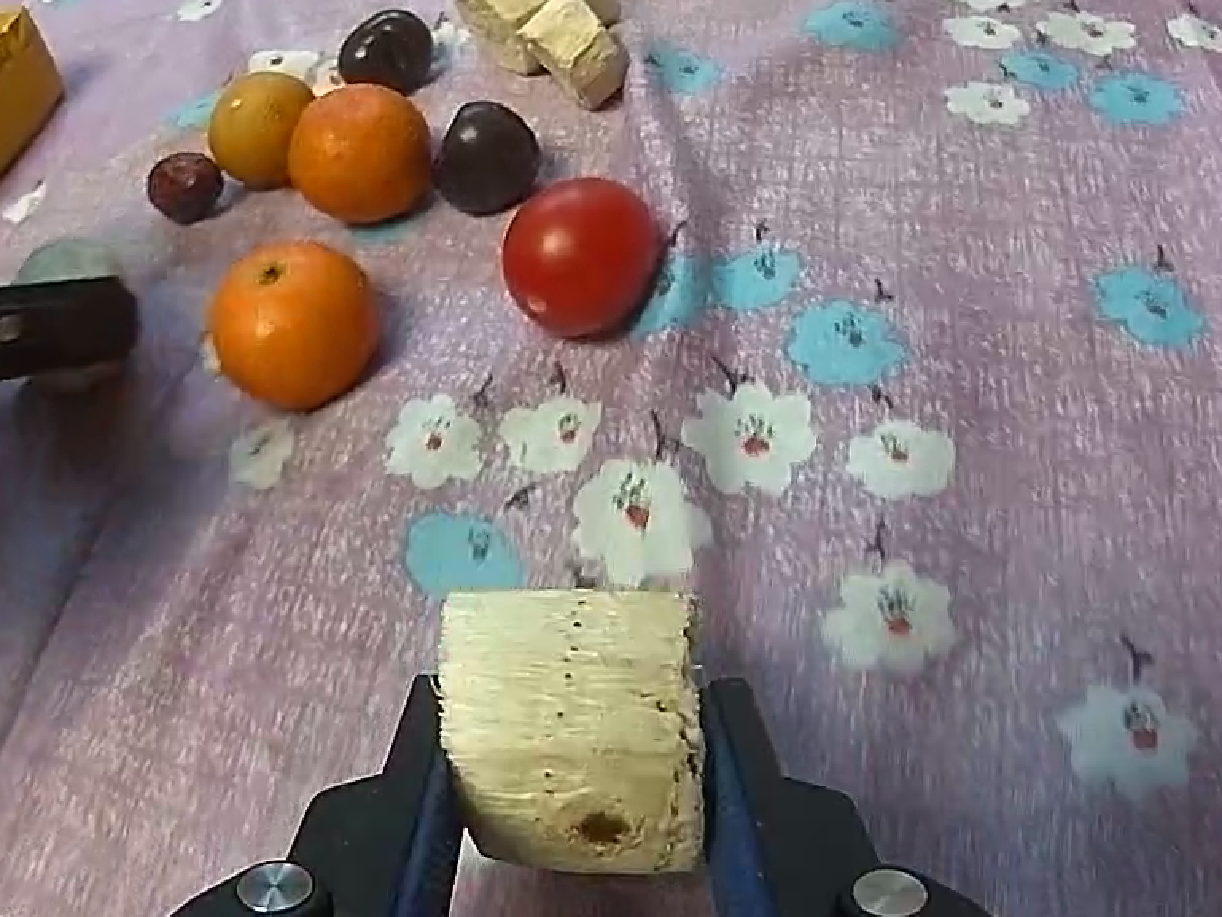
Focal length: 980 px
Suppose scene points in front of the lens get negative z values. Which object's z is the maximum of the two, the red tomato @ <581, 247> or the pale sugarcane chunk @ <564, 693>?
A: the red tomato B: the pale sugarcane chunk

B

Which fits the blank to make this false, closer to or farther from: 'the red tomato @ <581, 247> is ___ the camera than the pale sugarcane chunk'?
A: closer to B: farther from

A

